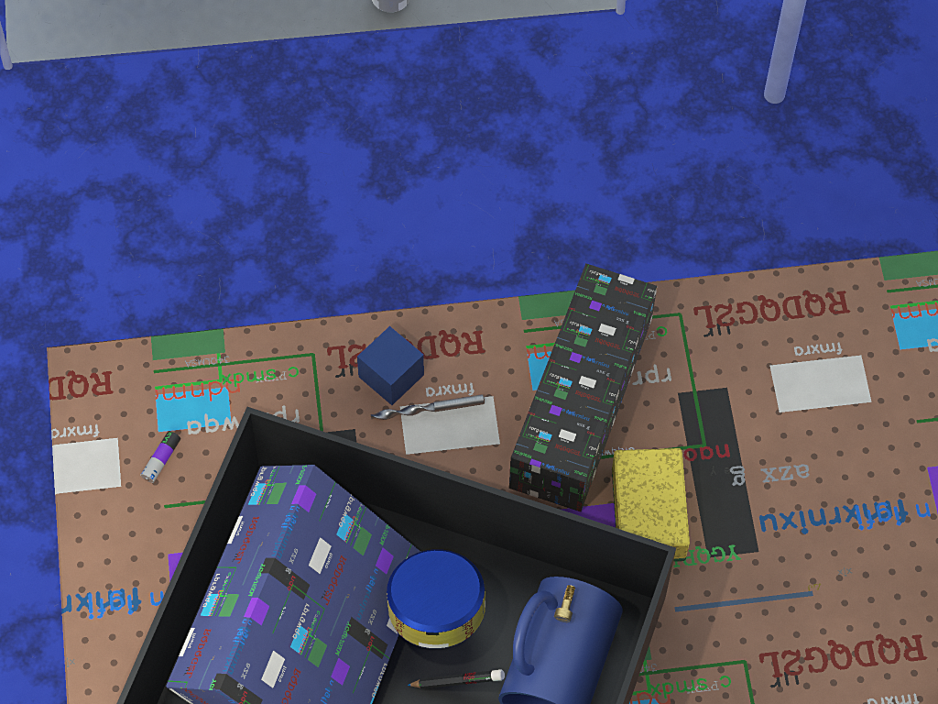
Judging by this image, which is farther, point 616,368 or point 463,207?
point 463,207

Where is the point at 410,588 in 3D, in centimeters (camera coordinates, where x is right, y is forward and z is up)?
(-5.0, 215.6, -20.5)

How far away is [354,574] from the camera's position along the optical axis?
2158mm

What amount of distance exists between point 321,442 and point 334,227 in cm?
101.6

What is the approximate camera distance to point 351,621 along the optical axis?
2.152m

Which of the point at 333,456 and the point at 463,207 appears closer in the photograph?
the point at 333,456

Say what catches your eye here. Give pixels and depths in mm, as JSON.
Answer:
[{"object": "can", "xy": [436, 599], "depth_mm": 2148}, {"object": "sponge", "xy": [651, 496], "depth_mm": 2262}]

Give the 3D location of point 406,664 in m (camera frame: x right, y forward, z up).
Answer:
(-0.056, 2.227, -0.279)

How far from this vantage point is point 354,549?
2.160 metres

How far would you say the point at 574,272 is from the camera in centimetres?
316.9

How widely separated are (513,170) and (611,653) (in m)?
1.125

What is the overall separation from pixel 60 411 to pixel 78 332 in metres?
0.797

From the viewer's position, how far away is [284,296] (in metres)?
3.151

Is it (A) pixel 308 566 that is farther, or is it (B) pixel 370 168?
(B) pixel 370 168

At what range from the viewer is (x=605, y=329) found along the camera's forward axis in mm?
2305

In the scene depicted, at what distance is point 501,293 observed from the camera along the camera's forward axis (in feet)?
10.351

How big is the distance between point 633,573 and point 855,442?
0.267m

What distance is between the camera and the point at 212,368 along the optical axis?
236.2 cm
